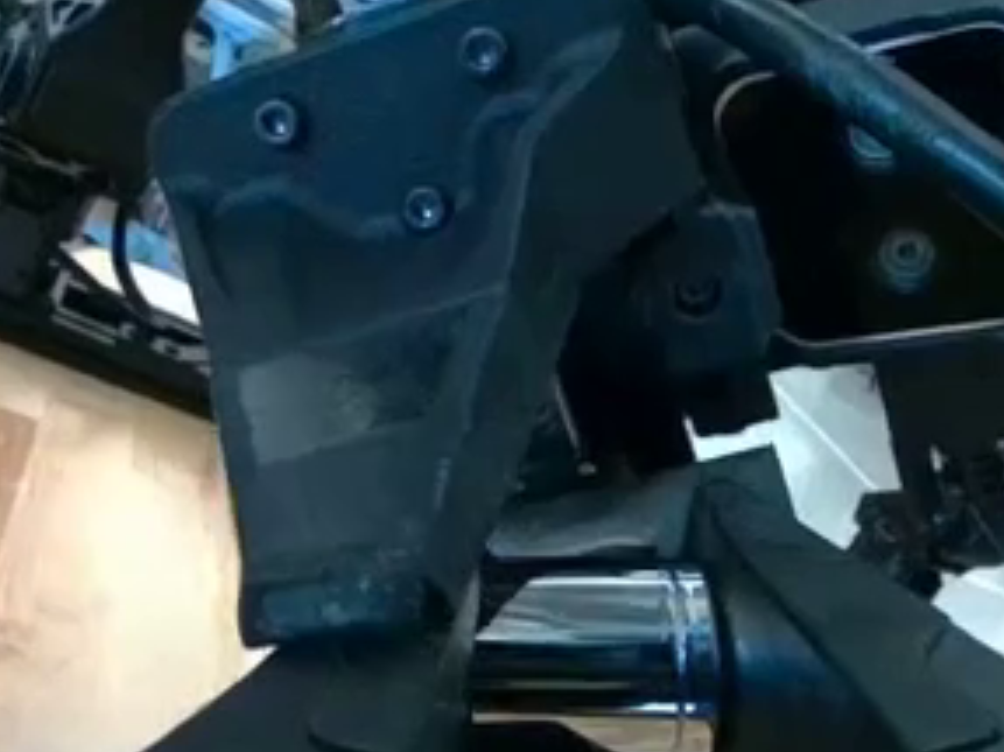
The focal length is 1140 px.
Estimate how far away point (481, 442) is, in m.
0.092
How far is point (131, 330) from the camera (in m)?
0.600
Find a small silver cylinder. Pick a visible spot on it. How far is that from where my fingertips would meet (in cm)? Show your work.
Where the fingertips would meet: pixel (602, 540), depth ≈ 11.0 cm
Small silver cylinder: pixel (596, 648), depth ≈ 9.3 cm
Forward = object depth - fingertip depth = 9.3 - 11.0 = -1.7 cm
Right of the fingertips ≈ -0.2 cm
Down from the fingertips ≈ 0.6 cm
Straight-line distance = √(forward² + right² + down²) = √((-1.7)² + (-0.2)² + 0.6²) = 1.8 cm
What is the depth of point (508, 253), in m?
0.106
